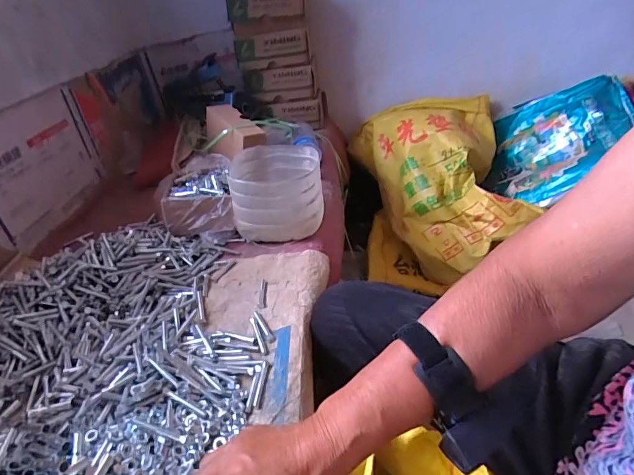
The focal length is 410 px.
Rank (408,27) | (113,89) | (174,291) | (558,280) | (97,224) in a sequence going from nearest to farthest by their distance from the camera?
(558,280) → (174,291) → (97,224) → (113,89) → (408,27)

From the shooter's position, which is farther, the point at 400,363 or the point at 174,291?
the point at 174,291

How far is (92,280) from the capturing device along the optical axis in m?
0.578

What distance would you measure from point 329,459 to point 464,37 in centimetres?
109.6

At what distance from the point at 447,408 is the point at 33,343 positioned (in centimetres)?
50.4

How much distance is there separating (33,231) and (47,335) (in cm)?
31.2

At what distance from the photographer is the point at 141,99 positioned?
3.502ft

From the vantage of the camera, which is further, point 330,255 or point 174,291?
point 330,255

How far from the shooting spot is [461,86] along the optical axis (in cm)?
116.1

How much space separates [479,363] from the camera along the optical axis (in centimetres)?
33.3

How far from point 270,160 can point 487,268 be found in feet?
1.550

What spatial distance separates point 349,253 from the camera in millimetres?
1153

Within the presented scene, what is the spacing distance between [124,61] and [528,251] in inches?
41.25

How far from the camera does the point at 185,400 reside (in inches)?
16.80

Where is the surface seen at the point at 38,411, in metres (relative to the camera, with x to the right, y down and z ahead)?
(-0.306, 0.191, 0.421)

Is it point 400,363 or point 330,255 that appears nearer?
point 400,363

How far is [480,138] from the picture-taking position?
1083mm

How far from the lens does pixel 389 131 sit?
1065 mm

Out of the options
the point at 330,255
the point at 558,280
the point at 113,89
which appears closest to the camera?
the point at 558,280

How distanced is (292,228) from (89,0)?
0.823 meters

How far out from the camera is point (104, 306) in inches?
22.34

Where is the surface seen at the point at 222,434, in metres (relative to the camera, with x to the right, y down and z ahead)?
(-0.096, 0.200, 0.405)

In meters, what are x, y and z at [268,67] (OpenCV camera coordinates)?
(-0.122, -0.418, 0.996)
